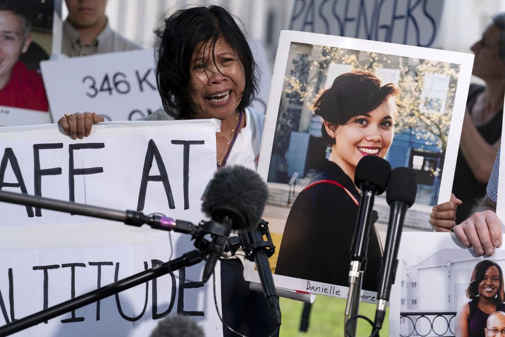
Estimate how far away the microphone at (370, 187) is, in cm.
410.3
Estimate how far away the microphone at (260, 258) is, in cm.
424.8
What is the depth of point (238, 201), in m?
4.057
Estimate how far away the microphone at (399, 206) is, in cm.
407.4
